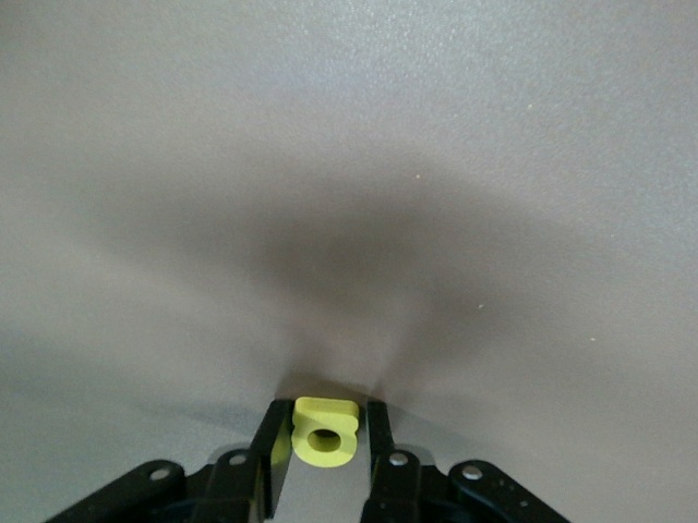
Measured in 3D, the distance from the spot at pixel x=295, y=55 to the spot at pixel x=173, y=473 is 11.8 cm.
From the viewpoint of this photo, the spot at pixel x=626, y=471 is 15.9 cm away.
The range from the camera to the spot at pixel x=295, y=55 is 11.8 cm.
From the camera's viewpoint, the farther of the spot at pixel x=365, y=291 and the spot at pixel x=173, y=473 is the spot at pixel x=365, y=291.
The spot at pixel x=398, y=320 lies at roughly 14.3 cm from the camera.
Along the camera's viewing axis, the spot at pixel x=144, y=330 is 14.8 cm out.
